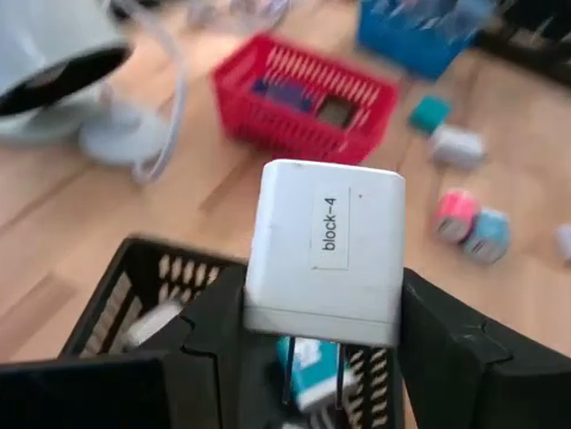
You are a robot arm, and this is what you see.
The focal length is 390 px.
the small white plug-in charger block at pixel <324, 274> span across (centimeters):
3.6
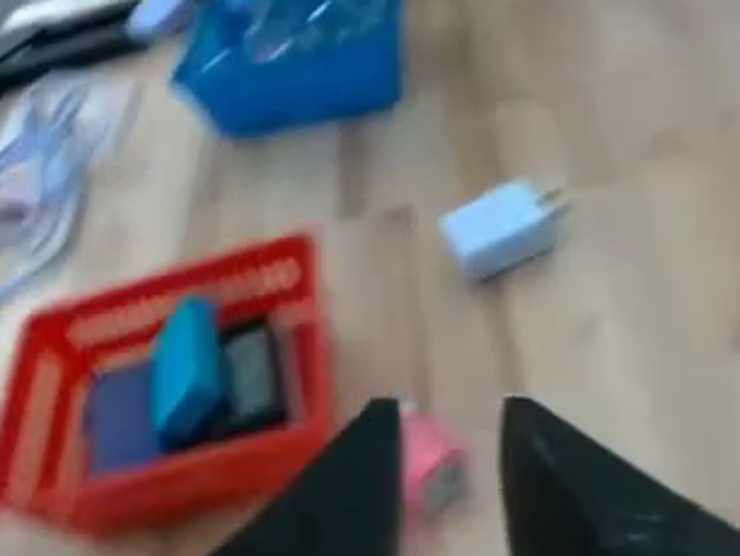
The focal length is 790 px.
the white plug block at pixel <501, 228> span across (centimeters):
3.8
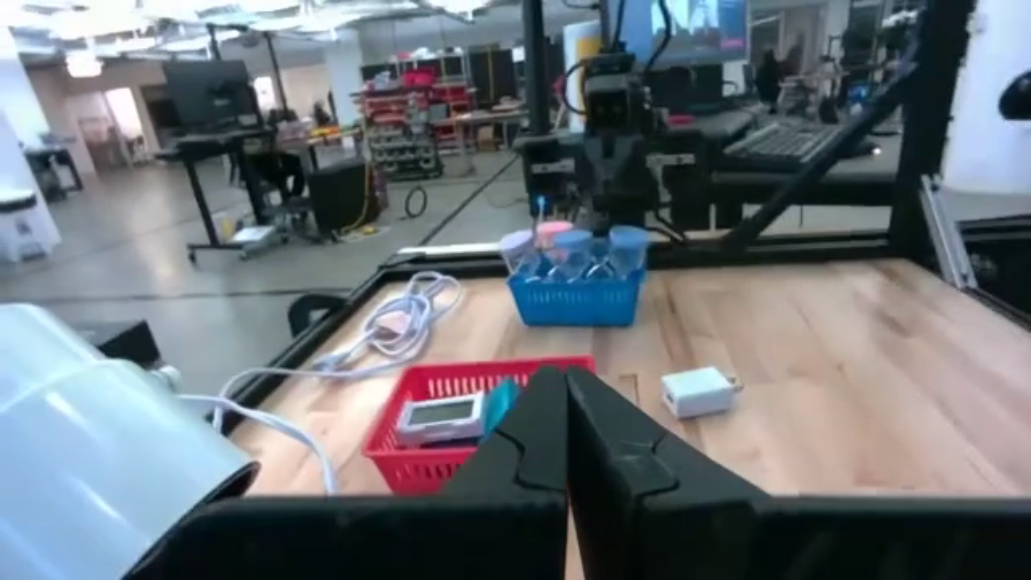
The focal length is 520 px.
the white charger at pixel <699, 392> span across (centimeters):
3.7
